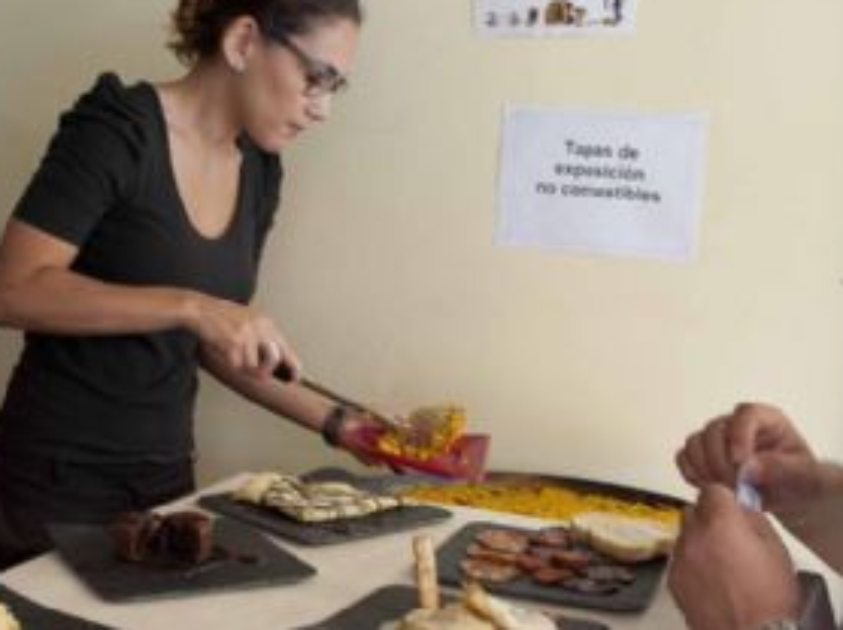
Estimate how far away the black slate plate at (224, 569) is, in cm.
164.9
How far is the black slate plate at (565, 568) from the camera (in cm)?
163.0
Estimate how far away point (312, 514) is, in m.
1.89
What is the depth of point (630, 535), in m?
1.78
